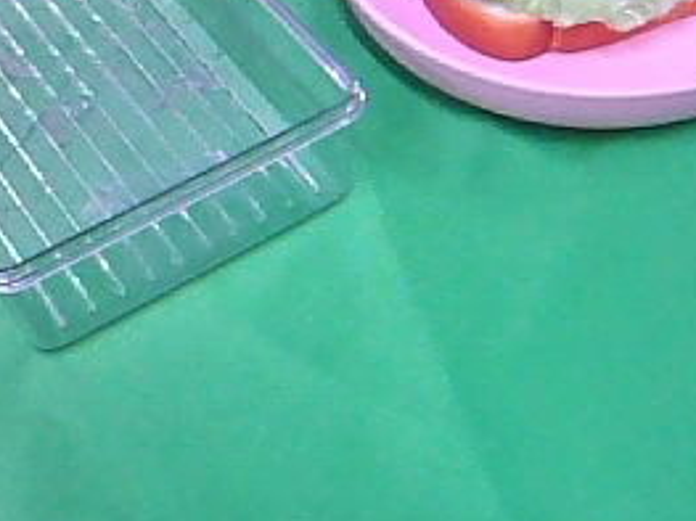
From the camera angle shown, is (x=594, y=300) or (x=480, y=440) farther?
(x=594, y=300)

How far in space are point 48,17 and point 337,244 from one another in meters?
0.166

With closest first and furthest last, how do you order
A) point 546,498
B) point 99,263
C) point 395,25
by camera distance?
point 546,498 → point 99,263 → point 395,25

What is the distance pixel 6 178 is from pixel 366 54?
14.2 cm

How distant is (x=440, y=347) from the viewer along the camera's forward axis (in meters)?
0.421

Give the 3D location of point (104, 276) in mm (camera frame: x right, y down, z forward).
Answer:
(-77, 5, 420)

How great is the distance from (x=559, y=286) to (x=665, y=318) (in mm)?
36

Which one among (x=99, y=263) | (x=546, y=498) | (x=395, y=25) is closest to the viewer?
(x=546, y=498)

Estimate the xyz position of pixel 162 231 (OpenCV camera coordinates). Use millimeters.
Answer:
(-59, -9, 420)

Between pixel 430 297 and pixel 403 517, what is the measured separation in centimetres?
8.1

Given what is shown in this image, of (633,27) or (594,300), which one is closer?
(594,300)

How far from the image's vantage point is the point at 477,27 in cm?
49.1

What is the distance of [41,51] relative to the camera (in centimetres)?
51.6

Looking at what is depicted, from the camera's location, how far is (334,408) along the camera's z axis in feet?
1.344

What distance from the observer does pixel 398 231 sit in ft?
1.482

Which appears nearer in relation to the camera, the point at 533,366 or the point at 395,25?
the point at 533,366

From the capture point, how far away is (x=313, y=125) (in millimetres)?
419

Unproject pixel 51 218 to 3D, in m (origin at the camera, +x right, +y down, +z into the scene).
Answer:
(-0.103, -0.015, 0.462)

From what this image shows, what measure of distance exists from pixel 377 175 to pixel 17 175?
12.9cm

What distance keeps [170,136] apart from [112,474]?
140mm

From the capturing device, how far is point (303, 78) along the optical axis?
1.484 feet

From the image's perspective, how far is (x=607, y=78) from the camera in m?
0.485

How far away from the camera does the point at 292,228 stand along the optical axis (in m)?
0.455
